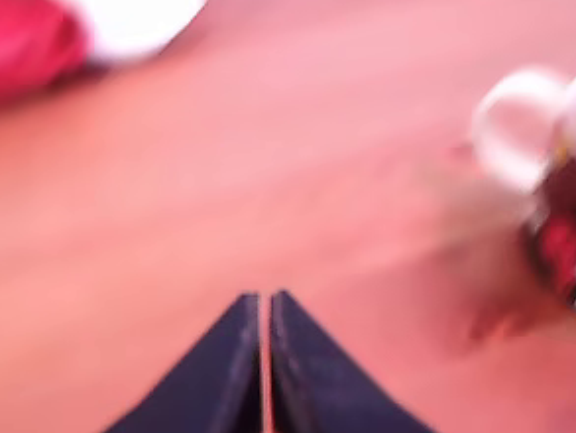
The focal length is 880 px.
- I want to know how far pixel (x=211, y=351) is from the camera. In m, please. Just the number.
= 0.11
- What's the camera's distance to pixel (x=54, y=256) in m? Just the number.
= 0.36
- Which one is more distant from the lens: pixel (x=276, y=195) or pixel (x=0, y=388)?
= pixel (x=276, y=195)
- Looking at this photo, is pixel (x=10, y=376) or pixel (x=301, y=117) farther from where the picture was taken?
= pixel (x=301, y=117)
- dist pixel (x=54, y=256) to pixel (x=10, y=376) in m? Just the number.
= 0.05
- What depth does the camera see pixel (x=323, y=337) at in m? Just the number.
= 0.11
